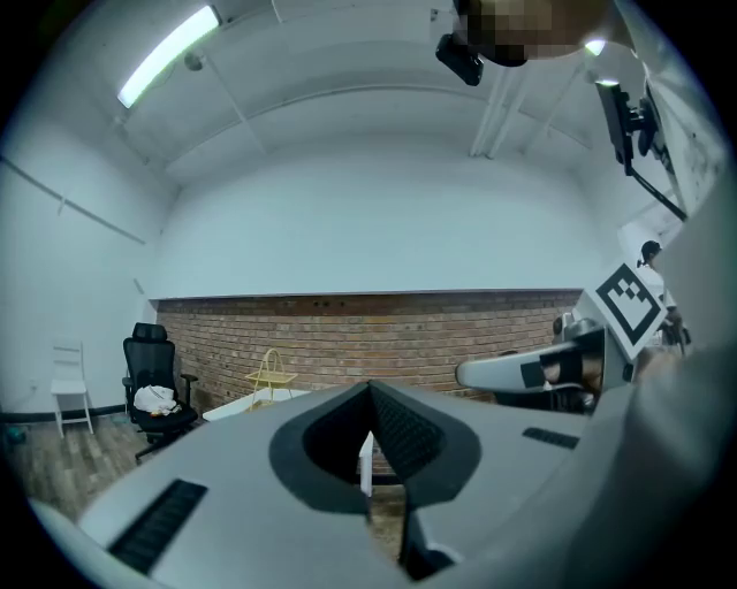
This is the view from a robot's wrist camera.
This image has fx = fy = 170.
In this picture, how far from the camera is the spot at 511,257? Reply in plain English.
The spot at 511,257 appears at a camera distance of 108.1 centimeters.
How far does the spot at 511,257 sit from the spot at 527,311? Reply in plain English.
From the spot at 527,311 to the spot at 511,257 it is 47.4 centimeters.
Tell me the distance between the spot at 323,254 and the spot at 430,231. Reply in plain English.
The estimated distance from the spot at 430,231 to the spot at 323,254 is 77.0 centimeters.
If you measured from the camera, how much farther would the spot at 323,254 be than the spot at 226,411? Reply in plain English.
The depth gap between the spot at 226,411 and the farther spot at 323,254 is 54.4 centimeters.
